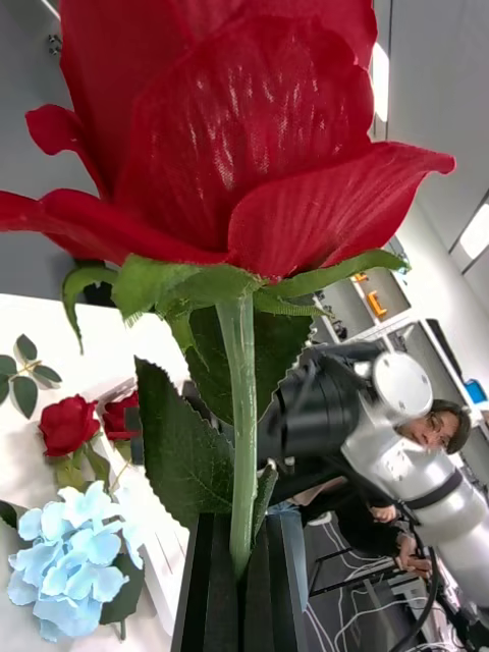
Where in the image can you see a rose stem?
(242, 428)

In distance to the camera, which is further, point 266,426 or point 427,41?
point 427,41

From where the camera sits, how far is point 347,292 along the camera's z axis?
5.750 meters

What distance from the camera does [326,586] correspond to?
122.53 inches

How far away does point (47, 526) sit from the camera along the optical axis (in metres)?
0.388

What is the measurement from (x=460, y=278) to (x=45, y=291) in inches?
202.24

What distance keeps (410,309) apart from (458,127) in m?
2.254

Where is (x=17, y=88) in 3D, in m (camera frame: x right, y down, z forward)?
(-1.508, -1.604, 2.655)

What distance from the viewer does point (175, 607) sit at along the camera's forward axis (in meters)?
0.534

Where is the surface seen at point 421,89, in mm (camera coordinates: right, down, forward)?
(1923, -2553, 4247)

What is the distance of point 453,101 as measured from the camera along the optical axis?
3862mm

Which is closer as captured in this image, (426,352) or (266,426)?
(266,426)

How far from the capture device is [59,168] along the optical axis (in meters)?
2.647

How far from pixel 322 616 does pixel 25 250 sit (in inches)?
121.61

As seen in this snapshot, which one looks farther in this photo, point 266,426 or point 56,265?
point 56,265

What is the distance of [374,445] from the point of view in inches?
14.83

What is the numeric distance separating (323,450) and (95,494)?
242 mm

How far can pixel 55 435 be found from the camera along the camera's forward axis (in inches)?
19.57
